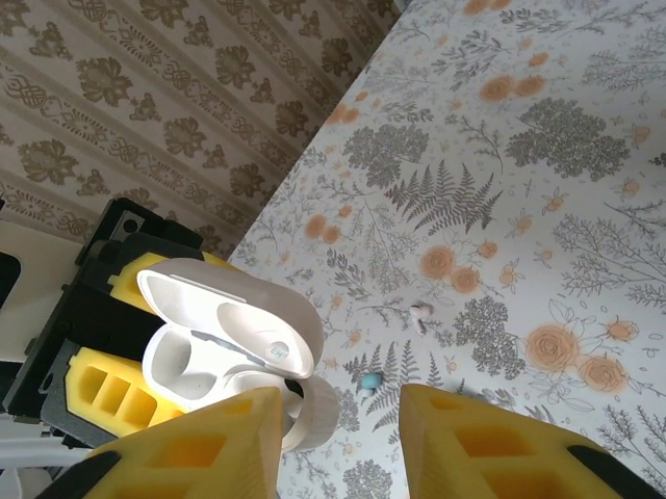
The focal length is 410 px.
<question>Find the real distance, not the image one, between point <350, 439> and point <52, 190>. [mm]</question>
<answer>546 millimetres</answer>
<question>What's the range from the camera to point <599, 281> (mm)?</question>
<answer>352 millimetres</answer>
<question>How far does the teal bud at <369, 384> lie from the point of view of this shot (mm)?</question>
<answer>437 millimetres</answer>
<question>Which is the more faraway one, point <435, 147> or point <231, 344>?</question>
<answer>Point <435, 147></answer>
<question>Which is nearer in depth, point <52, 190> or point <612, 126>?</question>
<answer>Point <612, 126></answer>
